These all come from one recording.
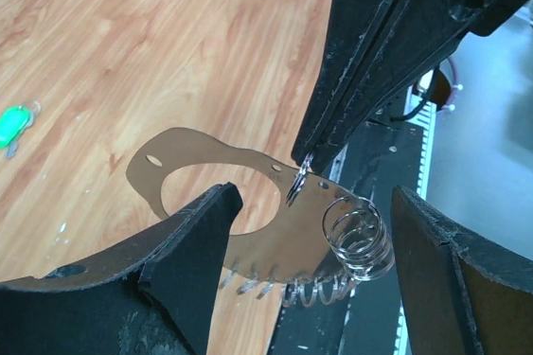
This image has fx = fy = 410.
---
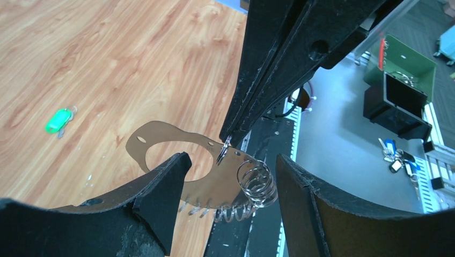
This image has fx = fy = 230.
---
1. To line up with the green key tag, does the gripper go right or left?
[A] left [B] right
[A] left
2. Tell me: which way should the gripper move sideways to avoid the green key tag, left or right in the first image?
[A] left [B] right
[B] right
